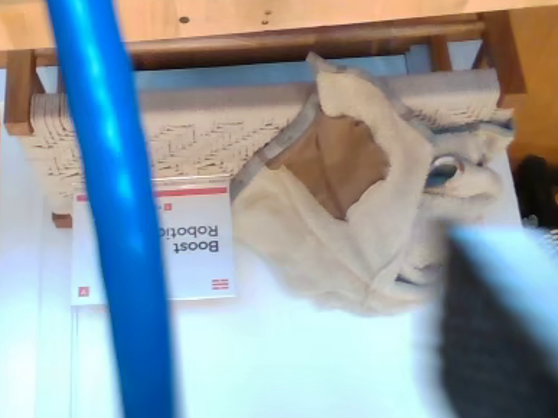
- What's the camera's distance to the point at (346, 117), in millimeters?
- Roughly 1532mm.
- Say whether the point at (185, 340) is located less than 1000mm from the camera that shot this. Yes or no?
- No.
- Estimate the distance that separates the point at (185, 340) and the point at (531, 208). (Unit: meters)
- Roughly 1.337m.
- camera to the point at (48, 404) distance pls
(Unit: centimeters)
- Roughly 160.1cm.
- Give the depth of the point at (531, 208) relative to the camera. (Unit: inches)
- Roughly 102.9in.
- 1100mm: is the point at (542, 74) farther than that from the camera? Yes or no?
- Yes.
